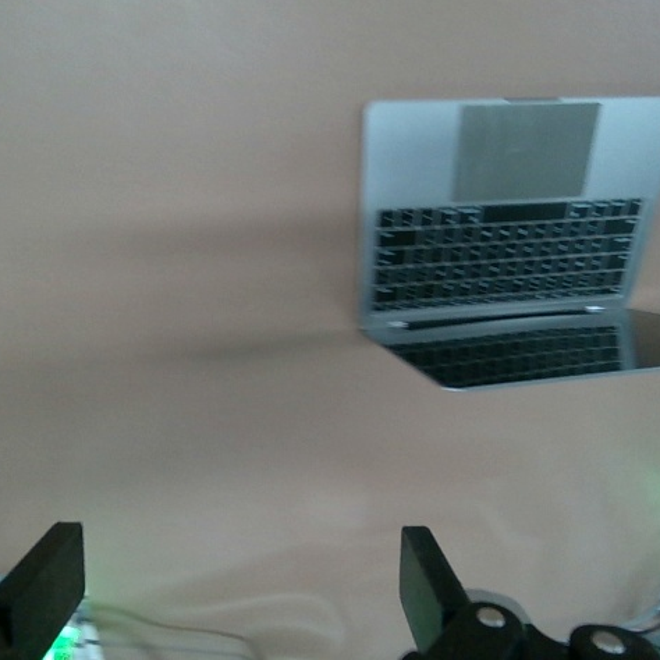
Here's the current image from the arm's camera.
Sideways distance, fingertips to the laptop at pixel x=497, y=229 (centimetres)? Approximately 22.0cm right.
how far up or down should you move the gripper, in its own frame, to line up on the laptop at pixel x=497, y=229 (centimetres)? Target offset 13.0cm up.
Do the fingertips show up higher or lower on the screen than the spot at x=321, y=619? The fingertips are higher in the photo.
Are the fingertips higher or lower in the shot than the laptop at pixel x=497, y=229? The fingertips are lower in the shot.
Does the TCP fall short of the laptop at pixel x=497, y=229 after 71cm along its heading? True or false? false
